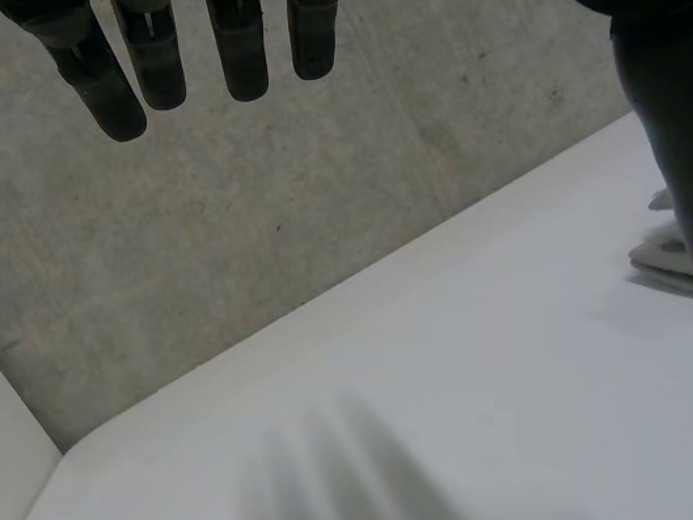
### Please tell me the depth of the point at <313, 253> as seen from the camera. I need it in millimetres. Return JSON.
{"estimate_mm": 661}

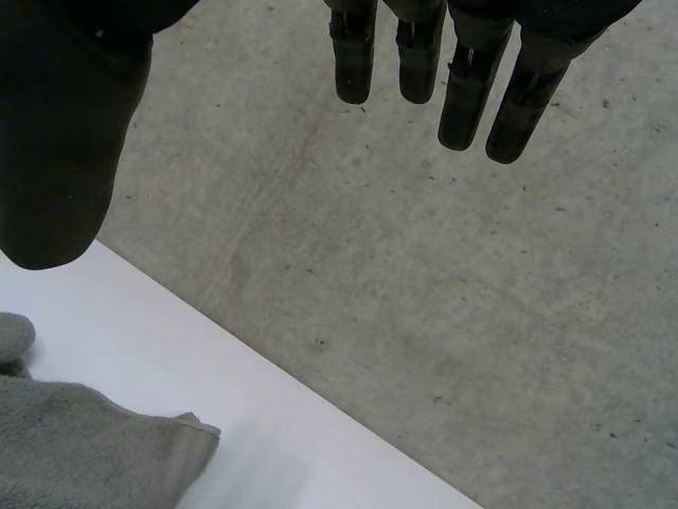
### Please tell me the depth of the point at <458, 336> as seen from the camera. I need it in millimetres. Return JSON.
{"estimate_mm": 637}

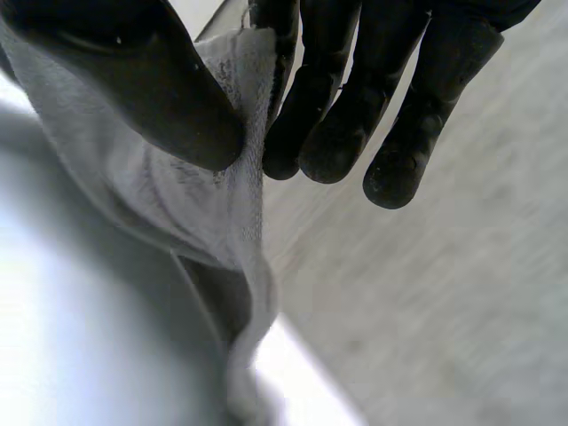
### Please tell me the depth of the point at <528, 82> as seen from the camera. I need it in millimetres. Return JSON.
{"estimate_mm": 523}

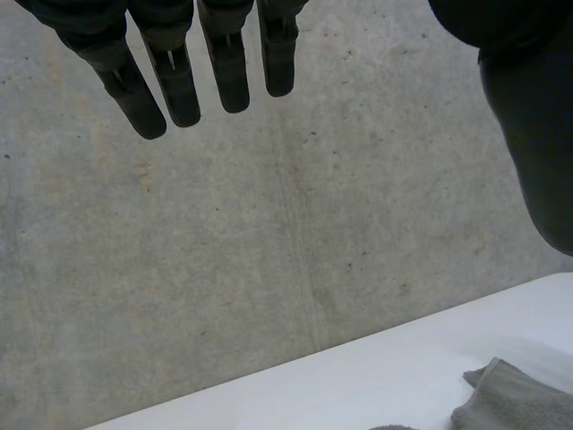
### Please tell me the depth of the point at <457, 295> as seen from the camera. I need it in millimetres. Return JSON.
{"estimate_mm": 781}

